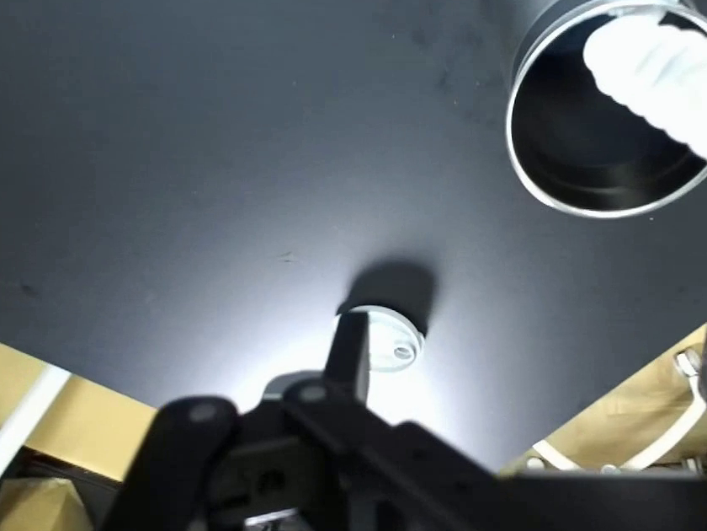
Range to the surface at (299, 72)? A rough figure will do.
roughly 484 mm
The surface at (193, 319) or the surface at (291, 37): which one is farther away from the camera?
the surface at (193, 319)
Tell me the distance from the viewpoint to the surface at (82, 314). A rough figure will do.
roughly 713 mm
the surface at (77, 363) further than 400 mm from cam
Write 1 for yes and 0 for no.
1
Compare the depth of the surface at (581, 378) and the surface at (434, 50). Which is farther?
the surface at (581, 378)
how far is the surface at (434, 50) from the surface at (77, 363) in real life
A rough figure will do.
roughly 570 mm
